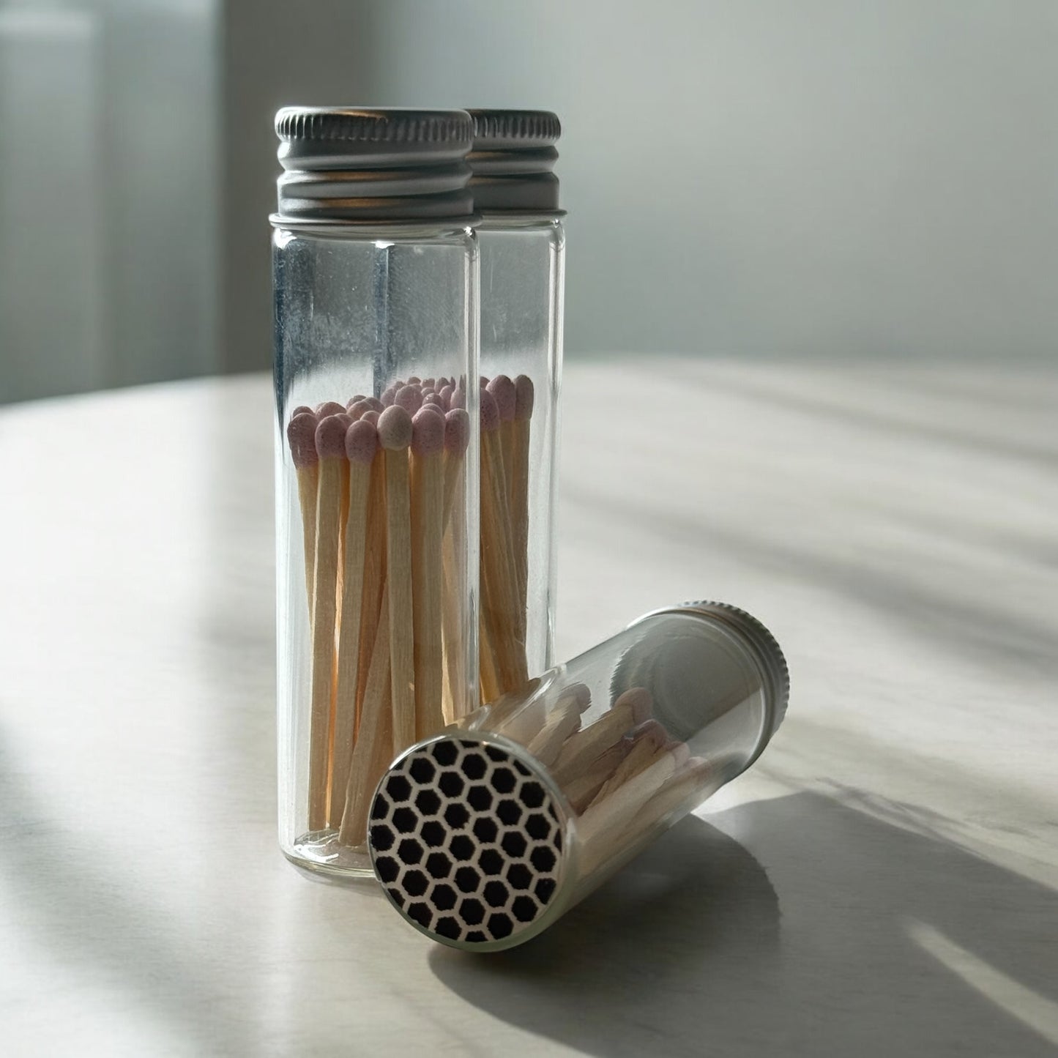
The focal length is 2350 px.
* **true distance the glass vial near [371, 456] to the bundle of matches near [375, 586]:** 15 mm
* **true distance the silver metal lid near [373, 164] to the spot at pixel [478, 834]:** 72 mm
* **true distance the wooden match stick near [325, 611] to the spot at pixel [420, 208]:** 48 mm
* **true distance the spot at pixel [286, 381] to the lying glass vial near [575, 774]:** 58 mm
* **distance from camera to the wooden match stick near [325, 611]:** 269 mm
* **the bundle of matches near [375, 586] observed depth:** 267 mm
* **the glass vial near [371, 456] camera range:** 262 mm
